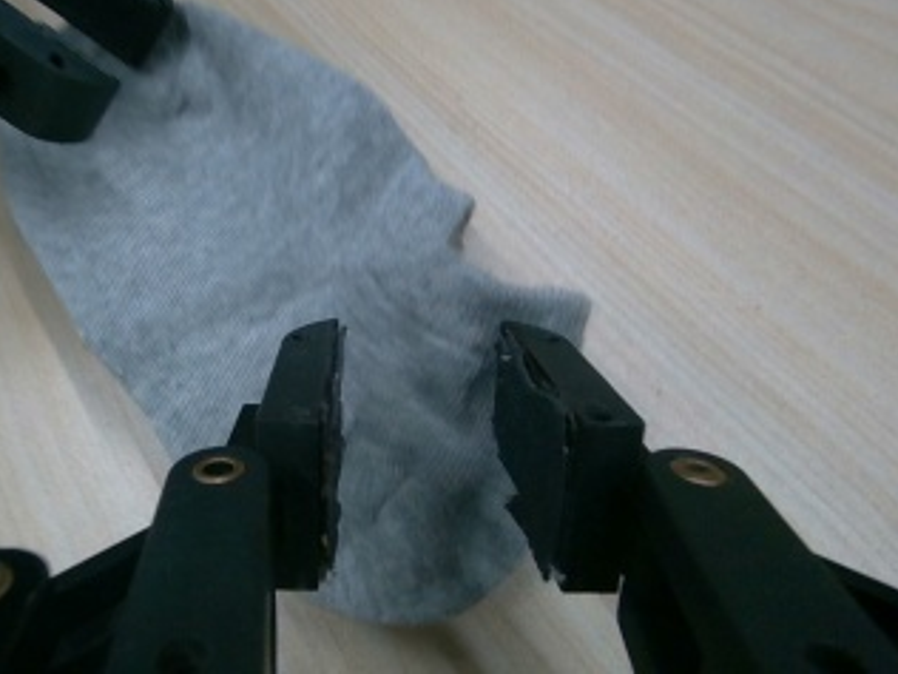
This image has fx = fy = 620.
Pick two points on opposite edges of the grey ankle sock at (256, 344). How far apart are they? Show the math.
Actual span ≈ 7.9 cm
Edge pixels: (163, 438), (428, 172)
Apparent span = sqrt((428 - 163)^2 + (438 - 172)^2) = 375 px
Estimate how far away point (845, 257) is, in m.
0.136
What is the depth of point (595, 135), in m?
0.159
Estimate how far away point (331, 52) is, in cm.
18.1
